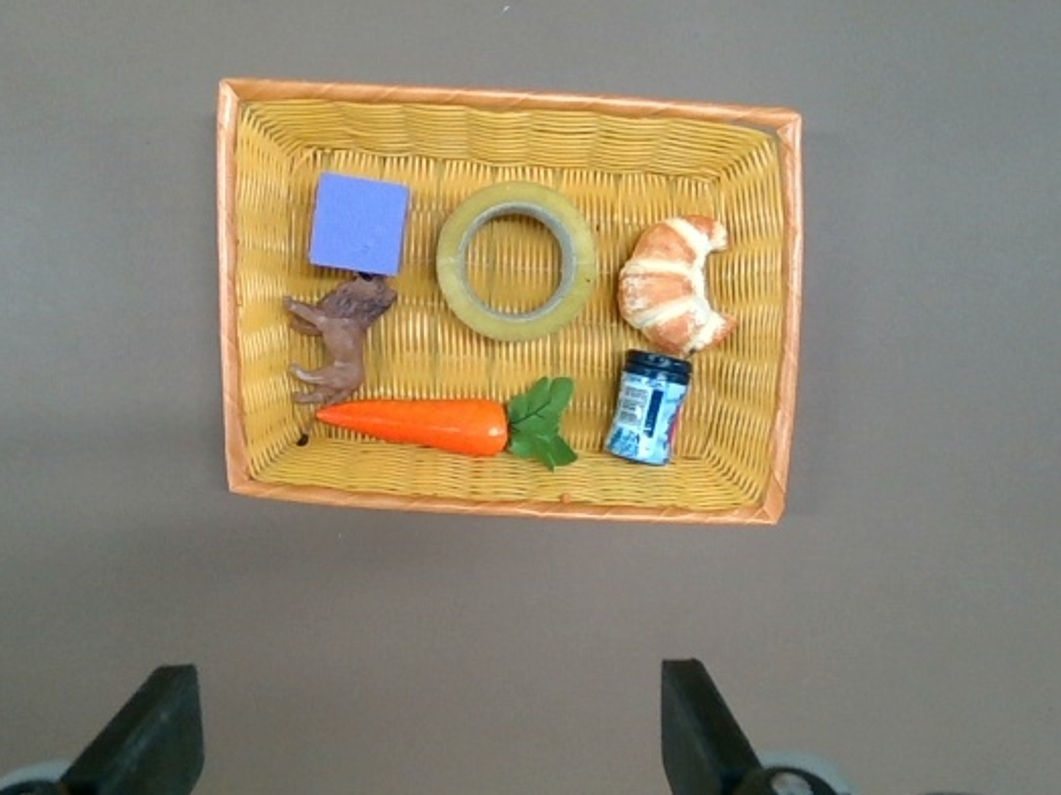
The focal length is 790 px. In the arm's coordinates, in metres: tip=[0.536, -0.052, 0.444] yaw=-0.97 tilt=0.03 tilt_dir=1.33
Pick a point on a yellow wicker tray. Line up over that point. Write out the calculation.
Yellow wicker tray: at (502, 98)
Spot straight below the gripper: (476, 416)
Offset right in the picture ≈ 0.021 m
Offset up in the picture ≈ 0.216 m
Picture right, in the arm's axes = (cos(yaw), sin(yaw)) = (cos(-0.97), sin(-0.97)) = (0.565, -0.825)
Picture up, in the arm's axes = (-sin(yaw), cos(yaw)) = (0.825, 0.565)
Move = offset right * picture right + offset up * picture up = 0.021 * (0.565, -0.825) + 0.216 * (0.825, 0.565) = (0.190, 0.105) m
Target = tip + move = (0.536, -0.052) + (0.190, 0.105) = (0.726, 0.053) m
Length of the move = sqrt(0.190^2 + 0.105^2) = 0.217 m
Lined up before the move (within 0.02 m)? 0.217 >= 0.02, so no
